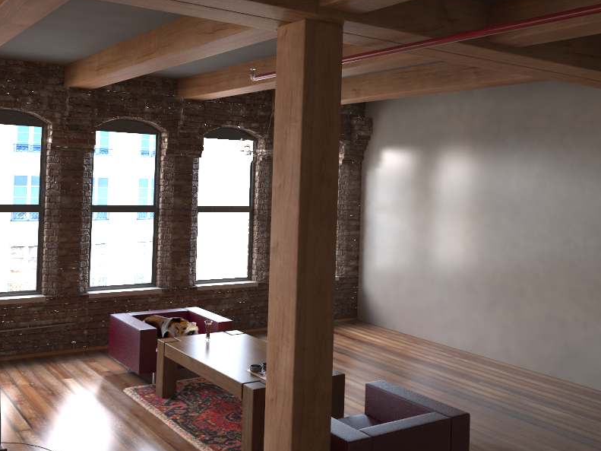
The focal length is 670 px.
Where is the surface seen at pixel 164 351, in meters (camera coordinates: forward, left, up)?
(6.47, 1.30, -1.20)

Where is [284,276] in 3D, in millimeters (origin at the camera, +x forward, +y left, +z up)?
(4050, 97, -301)

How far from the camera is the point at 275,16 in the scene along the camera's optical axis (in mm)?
3814

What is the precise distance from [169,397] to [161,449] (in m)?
1.17

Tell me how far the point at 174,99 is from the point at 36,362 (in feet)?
11.7

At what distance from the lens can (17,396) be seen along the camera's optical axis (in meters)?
6.40

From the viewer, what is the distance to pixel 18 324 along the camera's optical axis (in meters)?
7.63

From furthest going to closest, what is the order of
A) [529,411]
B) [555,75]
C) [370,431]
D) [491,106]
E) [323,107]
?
[491,106] > [529,411] > [555,75] > [370,431] > [323,107]

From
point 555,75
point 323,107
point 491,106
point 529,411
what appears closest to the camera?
point 323,107

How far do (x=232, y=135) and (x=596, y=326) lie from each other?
16.5 feet

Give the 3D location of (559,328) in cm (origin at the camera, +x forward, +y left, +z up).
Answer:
(788, -291, -115)

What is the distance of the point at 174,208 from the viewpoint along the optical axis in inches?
341

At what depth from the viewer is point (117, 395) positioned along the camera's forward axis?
6595 millimetres

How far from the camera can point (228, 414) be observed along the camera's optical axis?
6179mm

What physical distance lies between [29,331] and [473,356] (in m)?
5.39

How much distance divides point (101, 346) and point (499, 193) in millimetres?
5240

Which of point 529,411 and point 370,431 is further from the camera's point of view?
point 529,411

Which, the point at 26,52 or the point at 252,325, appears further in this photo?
the point at 252,325

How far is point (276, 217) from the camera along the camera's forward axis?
4106 millimetres

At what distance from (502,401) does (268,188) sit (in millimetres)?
4189

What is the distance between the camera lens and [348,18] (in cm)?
388

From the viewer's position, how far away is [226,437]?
5633mm

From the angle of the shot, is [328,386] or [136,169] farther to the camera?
[136,169]
